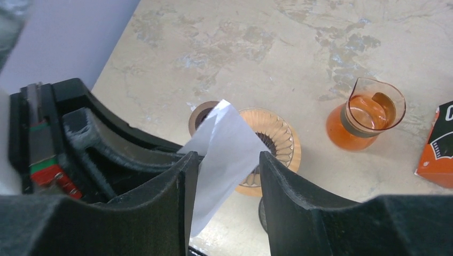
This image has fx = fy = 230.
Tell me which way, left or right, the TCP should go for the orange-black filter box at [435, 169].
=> The orange-black filter box at [435, 169]? right.
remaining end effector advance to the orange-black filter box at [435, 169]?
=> Close to 9.4 centimetres.
